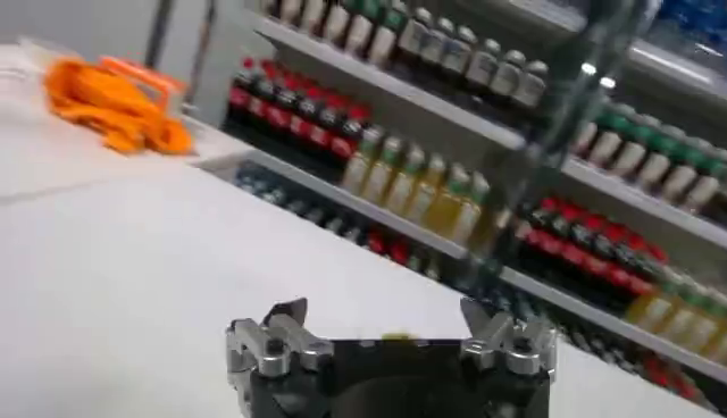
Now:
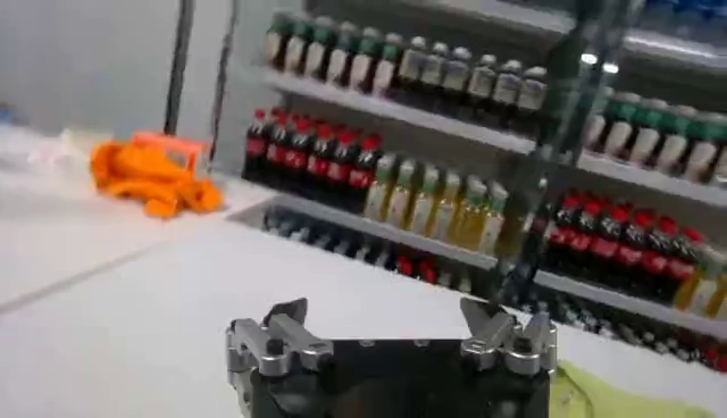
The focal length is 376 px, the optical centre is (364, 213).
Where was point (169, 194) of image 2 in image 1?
[133, 129]
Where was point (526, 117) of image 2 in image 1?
[520, 112]
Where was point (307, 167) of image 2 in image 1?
[290, 127]
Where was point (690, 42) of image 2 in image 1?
[692, 63]
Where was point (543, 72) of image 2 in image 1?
[545, 68]
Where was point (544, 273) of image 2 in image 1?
[511, 270]
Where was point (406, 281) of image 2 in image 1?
[372, 257]
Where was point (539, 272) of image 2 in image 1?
[505, 268]
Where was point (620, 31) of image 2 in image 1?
[628, 39]
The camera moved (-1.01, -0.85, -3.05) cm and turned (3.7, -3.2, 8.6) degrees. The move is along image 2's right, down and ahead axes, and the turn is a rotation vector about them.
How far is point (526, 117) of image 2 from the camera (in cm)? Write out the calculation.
Match in image 1: (520, 112)
Lens distortion: small
Without the rotation = (520, 112) rotated by (-3.7, 3.2, -8.6) degrees = (527, 112)
Shift in y = 112 - 117 = -5 px, too small to triangulate
Depth ≈ 112.8 cm
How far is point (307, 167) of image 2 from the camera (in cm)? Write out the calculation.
Match in image 1: (290, 127)
Lens distortion: small
Without the rotation = (290, 127) rotated by (-3.7, 3.2, -8.6) degrees = (302, 163)
Shift in x = 302 - 307 = -5 px, too small to triangulate
Depth ≈ 120.3 cm
